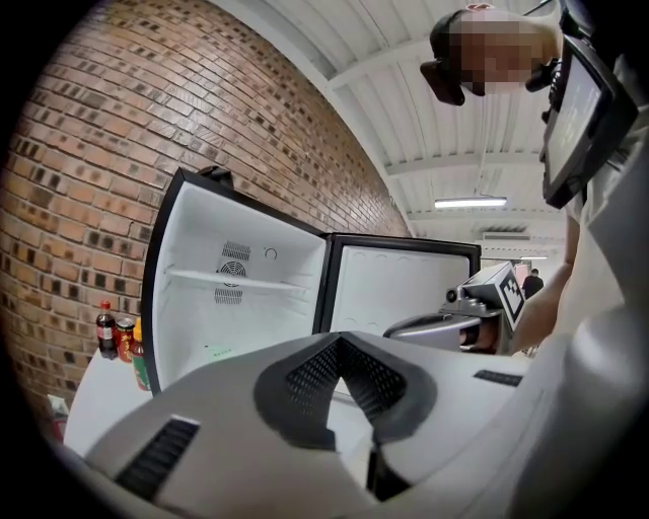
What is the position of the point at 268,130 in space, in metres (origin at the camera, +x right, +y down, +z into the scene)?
(-0.310, -0.626, 0.600)

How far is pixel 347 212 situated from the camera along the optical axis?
1171mm

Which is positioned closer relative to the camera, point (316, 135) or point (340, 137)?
point (316, 135)

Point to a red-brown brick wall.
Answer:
[113,141]

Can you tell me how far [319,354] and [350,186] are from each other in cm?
129.4

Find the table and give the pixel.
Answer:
[90,405]

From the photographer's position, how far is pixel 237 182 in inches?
21.19

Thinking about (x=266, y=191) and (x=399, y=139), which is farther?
(x=399, y=139)

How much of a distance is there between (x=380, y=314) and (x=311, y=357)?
31.5 centimetres

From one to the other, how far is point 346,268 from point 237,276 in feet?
1.106

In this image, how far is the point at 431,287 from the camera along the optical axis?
314 mm

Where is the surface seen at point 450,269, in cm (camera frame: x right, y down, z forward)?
(27.9, 3.0, 30.4)

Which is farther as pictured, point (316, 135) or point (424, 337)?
point (316, 135)

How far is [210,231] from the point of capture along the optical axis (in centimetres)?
36.9

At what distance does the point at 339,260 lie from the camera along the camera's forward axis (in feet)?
1.333

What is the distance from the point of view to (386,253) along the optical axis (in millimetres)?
373

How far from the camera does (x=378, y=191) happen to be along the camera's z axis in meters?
1.676

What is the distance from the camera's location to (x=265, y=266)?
0.514 meters

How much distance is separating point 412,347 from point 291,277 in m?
0.472
